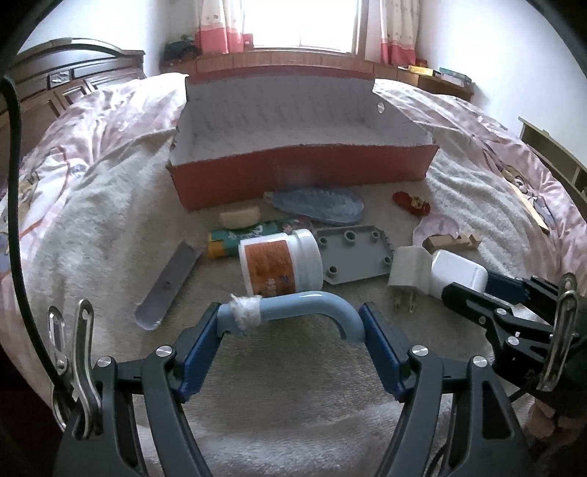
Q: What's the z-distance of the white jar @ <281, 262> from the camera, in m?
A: 0.120 m
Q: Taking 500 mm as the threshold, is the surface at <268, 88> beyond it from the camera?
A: no
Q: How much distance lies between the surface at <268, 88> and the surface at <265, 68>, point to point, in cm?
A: 3.0 cm
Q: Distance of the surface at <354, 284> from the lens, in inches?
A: 6.0 in
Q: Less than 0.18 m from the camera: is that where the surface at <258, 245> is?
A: yes
